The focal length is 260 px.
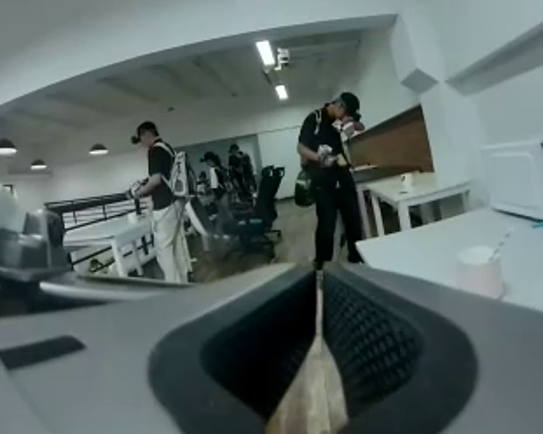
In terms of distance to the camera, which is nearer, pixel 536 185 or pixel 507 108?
pixel 536 185

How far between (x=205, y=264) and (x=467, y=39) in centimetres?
344.8

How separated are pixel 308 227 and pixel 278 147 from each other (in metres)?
1.735

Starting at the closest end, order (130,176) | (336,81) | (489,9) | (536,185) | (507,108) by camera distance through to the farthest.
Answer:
(536,185) → (489,9) → (507,108) → (336,81) → (130,176)

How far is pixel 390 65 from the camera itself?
2.487 metres

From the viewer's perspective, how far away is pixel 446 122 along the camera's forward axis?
1580 mm

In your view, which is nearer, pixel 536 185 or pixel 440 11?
pixel 536 185

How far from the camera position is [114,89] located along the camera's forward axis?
4422mm

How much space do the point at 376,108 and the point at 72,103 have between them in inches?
231.04

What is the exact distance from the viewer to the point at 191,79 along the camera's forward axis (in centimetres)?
488.8

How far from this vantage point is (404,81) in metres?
1.788

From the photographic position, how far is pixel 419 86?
1727mm

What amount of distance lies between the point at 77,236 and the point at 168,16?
2049 mm

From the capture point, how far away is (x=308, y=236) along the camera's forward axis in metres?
3.826

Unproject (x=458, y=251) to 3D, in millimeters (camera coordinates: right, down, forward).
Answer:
(504, 125, 642)

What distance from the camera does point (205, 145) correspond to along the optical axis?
525.5 centimetres

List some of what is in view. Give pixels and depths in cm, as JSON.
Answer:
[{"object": "cup", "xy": [482, 271], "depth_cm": 40.0}]

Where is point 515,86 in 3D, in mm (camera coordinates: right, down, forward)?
(1355, -636, 954)
